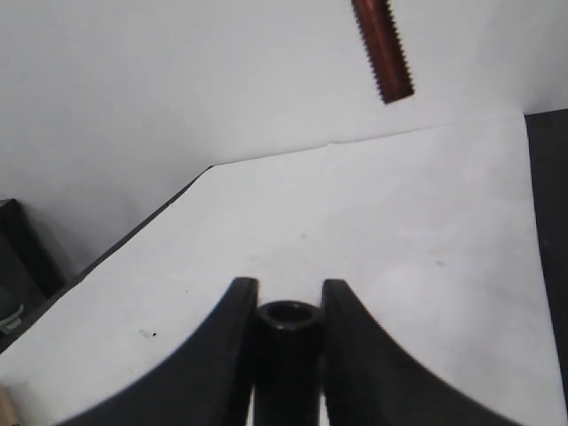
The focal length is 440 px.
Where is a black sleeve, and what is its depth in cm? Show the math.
Location: (288, 331)
Edge pixels: (256, 362), (320, 364)
Apparent span = √((320 − 256)² + (364 − 362)²) = 64 px
Real span ≈ 1.5 cm
Distance = focal length × real span / apparent span = 440 × 1.5 / 64 = 10.3 cm
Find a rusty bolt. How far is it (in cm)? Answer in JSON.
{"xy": [383, 49], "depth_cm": 11.4}
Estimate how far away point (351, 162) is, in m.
0.71
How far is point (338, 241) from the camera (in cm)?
51.0
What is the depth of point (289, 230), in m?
0.57
